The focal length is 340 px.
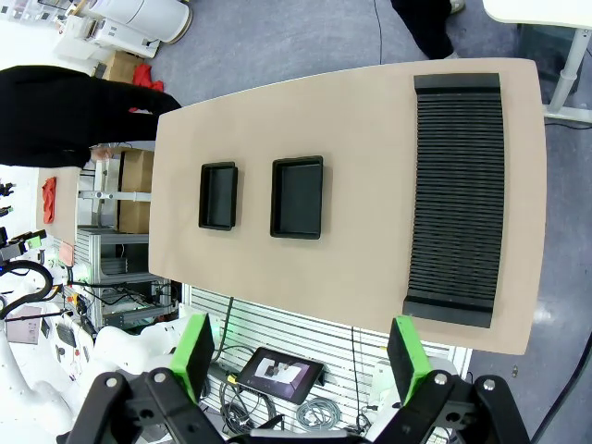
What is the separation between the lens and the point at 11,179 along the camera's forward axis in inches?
93.52

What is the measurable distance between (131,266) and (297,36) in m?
2.156

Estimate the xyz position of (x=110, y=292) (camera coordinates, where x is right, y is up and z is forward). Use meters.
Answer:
(-1.369, -0.460, 2.159)

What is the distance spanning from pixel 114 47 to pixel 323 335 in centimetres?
310.5

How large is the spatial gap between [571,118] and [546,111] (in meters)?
0.124

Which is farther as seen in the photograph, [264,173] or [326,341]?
[326,341]

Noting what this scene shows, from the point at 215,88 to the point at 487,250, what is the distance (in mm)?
2165

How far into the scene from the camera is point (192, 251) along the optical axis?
39.97 inches

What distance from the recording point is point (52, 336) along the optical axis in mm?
2245

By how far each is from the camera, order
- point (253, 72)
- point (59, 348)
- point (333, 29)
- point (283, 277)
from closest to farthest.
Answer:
point (283, 277) → point (333, 29) → point (253, 72) → point (59, 348)

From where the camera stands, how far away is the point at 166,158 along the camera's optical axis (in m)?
1.094

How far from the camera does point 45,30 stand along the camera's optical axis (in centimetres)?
231.3

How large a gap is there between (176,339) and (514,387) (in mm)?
1505

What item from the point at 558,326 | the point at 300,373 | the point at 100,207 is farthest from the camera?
the point at 100,207

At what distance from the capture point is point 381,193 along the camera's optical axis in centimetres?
68.6

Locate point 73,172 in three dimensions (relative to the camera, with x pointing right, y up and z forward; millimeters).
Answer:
(-1347, 353, 1674)

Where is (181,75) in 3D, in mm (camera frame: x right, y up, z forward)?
(-941, 1284, 2423)

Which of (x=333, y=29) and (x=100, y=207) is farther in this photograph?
(x=100, y=207)

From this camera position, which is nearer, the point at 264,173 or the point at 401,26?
the point at 264,173

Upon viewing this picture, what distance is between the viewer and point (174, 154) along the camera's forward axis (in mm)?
1070

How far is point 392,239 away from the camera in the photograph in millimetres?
674

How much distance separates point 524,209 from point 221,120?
835 mm

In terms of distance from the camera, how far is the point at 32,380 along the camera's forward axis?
220.8cm
